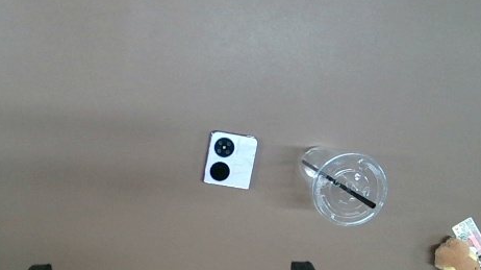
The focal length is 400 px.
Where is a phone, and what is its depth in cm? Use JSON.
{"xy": [232, 152], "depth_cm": 64.2}
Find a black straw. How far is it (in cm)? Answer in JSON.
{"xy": [364, 199], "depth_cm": 51.0}
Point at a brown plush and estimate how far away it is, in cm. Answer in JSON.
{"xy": [457, 261], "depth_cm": 64.8}
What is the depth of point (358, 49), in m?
0.632
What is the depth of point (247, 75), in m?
0.636
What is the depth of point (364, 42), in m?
0.631
